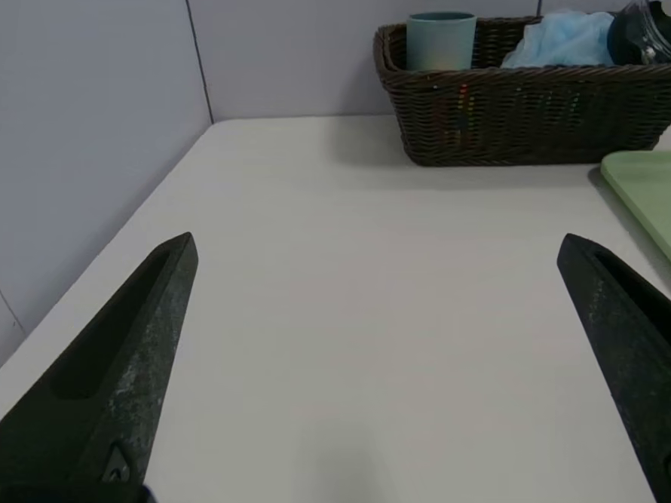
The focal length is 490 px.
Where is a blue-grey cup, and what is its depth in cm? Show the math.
Pixel: (441, 30)
Opposite edges: (407, 41), (473, 41)
Size in pixels = 473 − 407 = 66 px
Physical size ≈ 6.9 cm
Distance = focal length × physical size / size in pixels = 490 × 6.9 / 66 = 51.2 cm
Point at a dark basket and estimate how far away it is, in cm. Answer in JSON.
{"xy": [485, 115], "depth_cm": 43.7}
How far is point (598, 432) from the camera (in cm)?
22.8
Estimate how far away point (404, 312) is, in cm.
30.6
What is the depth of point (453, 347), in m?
0.280
